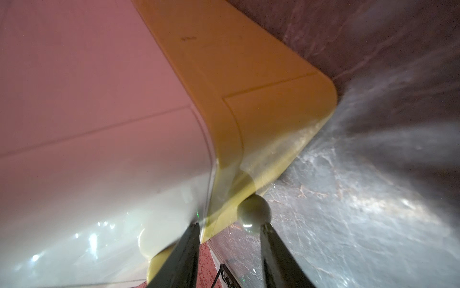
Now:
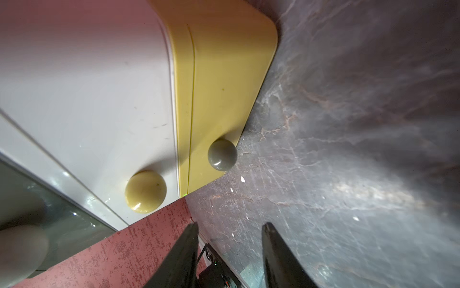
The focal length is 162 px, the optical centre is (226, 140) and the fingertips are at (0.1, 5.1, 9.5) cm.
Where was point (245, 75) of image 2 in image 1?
[290, 143]
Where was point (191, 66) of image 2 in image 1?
[235, 164]
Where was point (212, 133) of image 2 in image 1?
[244, 195]
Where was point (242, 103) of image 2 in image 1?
[282, 163]
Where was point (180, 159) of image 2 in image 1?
[207, 224]
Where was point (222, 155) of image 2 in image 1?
[254, 216]
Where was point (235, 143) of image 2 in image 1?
[264, 192]
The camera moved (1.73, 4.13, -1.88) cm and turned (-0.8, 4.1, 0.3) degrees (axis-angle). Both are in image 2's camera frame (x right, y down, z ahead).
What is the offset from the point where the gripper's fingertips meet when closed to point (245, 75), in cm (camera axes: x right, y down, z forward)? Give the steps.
Same point in image 1: (290, 143)
Lens distortion: small
With the camera's turn undone = (290, 143) rotated by (0.8, -4.1, -0.3) degrees = (277, 140)
Disparity in y = 140 - 75 = 65 px
Pixels from centre = 140 - 140 = 0 px
Depth = (focal length × move down - pixels from centre × move ahead) / disparity = (162 × 4.13 - 0 × (-1.88)) / 65 = (669.06 - 0) / 65 = 669.06 / 65 = 10.3 cm
Right of the camera ≈ 1.2 cm
Down from the camera ≈ -3.9 cm
From the fingertips = (right, down, depth) - fingertips = (1.2, -3.9, 10.3) - (0.1, 5.1, 9.5) = (1.1, -9.0, 0.8) cm
Is that point where the fingertips would close? no
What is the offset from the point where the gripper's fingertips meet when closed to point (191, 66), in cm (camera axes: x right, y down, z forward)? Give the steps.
Same point in image 1: (235, 164)
Lens distortion: small
With the camera's turn undone = (235, 164) rotated by (0.8, -4.1, -0.3) degrees = (224, 162)
Disparity in y = 162 - 66 = 96 px
Pixels from centre = 162 - 140 = 22 px
Depth = (focal length × move down - pixels from centre × move ahead) / disparity = (162 × 4.13 - 22 × (-1.88)) / 96 = (669.06 - (-41.36)) / 96 = 710.42 / 96 = 7.4 cm
Right of the camera ≈ -1.6 cm
Down from the camera ≈ -3.2 cm
From the fingertips = (right, down, depth) - fingertips = (-1.6, -3.2, 7.4) - (0.1, 5.1, 9.5) = (-1.7, -8.3, -2.1) cm
Is that point where the fingertips would close? no
